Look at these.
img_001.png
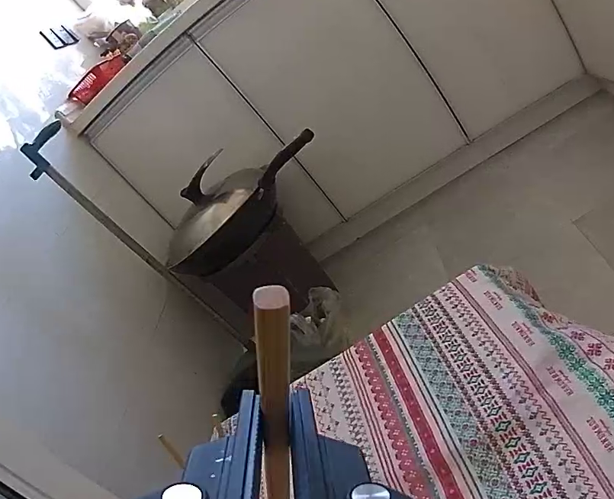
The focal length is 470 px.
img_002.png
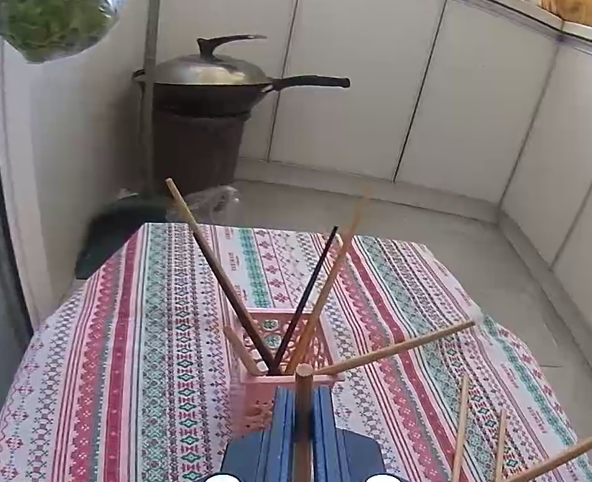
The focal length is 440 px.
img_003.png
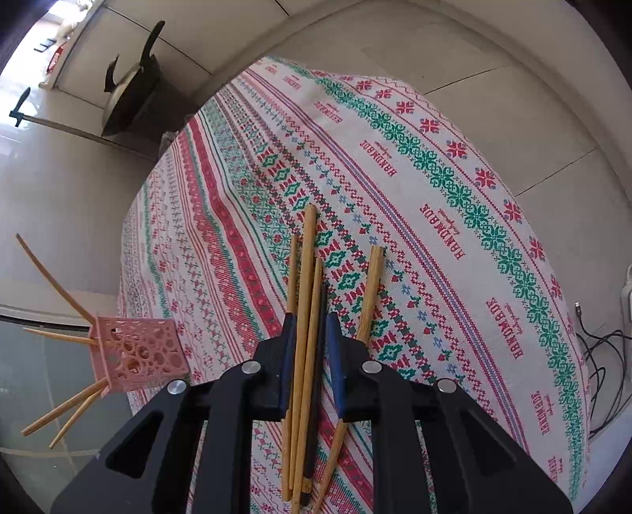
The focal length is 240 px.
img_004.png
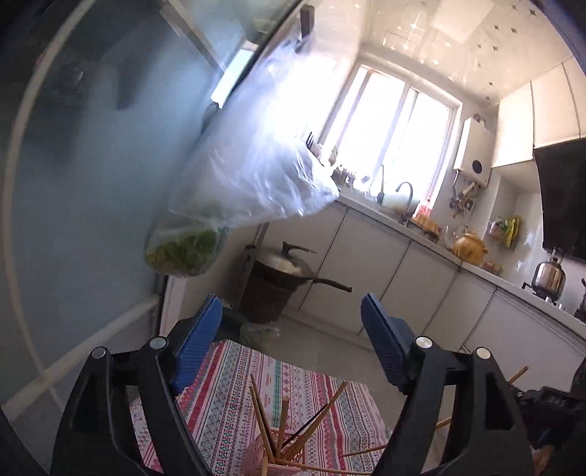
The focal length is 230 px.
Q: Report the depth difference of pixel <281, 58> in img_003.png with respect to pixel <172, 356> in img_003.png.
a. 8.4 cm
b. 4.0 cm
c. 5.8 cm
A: b
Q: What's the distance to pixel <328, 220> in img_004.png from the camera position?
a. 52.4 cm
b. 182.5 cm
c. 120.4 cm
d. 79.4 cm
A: c
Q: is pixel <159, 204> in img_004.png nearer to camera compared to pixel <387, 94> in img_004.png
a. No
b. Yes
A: b
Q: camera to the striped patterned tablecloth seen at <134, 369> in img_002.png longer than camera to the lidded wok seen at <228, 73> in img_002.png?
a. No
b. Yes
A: a
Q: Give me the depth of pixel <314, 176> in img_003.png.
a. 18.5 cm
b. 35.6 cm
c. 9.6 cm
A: a
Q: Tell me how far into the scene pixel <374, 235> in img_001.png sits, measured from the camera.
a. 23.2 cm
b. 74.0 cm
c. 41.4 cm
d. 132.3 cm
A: d
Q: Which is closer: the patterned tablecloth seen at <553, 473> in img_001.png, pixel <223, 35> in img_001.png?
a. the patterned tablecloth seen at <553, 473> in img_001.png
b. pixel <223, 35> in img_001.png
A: a
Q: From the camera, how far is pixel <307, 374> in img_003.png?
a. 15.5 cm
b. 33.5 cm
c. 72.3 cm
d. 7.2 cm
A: a
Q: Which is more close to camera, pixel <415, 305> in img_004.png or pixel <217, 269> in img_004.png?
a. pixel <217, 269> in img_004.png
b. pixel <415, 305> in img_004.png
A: a
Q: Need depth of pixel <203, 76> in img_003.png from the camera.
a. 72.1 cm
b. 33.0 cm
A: a
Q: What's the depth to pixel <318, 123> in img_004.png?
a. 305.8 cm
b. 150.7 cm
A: b
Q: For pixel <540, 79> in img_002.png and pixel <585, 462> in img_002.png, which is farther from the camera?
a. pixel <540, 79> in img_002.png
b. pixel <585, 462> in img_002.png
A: a
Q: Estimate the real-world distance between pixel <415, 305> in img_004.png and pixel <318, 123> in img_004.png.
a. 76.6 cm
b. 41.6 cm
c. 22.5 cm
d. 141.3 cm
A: d
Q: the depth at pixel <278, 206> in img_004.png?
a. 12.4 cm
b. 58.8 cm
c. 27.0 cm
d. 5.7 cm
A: c
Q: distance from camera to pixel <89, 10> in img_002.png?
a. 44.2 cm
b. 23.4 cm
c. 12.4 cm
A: b
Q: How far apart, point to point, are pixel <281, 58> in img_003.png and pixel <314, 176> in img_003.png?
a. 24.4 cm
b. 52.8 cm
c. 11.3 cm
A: a
